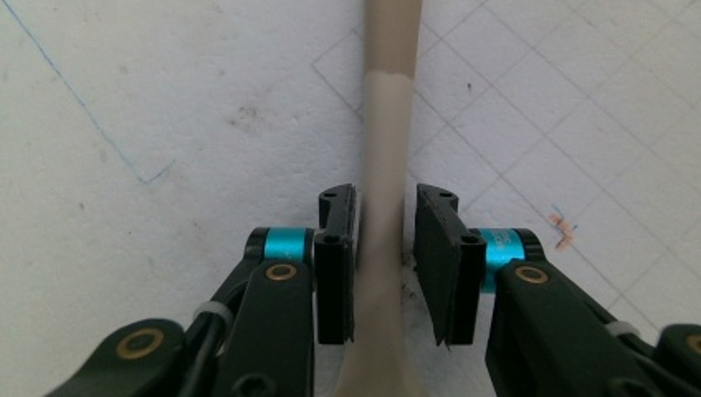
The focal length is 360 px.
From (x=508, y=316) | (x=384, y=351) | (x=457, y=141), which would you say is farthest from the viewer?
(x=457, y=141)

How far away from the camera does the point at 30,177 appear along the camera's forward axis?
0.128 metres

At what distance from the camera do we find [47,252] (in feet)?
0.399

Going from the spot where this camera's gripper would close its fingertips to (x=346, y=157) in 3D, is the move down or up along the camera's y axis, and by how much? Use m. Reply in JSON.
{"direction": "up", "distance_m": 0.021}

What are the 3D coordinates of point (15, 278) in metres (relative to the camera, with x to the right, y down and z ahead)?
(-0.113, 0.027, 0.121)

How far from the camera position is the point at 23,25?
140 millimetres

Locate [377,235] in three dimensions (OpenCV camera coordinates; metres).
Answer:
(0.007, 0.010, 0.095)

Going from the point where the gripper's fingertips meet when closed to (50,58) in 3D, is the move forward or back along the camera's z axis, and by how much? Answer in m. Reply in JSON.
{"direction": "forward", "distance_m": 0.023}

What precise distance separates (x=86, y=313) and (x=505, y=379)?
0.412 feet

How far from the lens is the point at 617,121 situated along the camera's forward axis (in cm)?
11.4

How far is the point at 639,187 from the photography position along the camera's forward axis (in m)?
0.109

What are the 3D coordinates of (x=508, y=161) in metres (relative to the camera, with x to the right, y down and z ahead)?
(0.050, -0.012, 0.114)

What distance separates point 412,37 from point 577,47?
56 mm

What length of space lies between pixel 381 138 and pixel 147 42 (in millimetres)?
101

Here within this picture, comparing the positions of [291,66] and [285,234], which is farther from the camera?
[291,66]

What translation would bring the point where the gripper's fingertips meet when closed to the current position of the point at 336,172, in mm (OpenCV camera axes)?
(-14, -16, 5)

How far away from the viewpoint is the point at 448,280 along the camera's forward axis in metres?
0.072

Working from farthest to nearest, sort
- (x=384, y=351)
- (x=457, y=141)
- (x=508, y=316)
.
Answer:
(x=457, y=141), (x=384, y=351), (x=508, y=316)

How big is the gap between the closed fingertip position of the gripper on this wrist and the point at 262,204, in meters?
0.039

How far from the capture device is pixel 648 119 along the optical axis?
11.3 cm

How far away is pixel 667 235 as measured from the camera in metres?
0.106

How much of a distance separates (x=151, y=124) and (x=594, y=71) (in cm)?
15.3

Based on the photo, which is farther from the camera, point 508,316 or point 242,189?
point 242,189

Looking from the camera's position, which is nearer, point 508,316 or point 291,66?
point 508,316

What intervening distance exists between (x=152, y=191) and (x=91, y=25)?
0.074m

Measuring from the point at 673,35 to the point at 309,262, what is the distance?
0.139 m

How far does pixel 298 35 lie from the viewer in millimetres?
129
